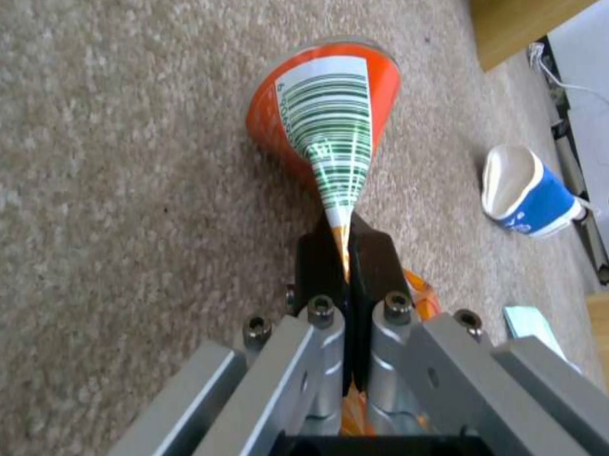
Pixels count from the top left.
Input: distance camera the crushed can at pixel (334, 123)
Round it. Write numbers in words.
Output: Eleven centimetres
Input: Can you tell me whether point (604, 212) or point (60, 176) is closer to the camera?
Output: Point (60, 176)
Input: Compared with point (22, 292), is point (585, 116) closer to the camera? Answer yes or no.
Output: No
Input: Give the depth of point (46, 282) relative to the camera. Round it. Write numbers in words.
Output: Eight centimetres
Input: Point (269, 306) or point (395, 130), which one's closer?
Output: Point (269, 306)
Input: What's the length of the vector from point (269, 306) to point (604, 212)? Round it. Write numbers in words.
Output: One hundred sixteen centimetres
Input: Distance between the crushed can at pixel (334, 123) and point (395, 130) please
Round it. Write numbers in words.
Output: Thirteen centimetres
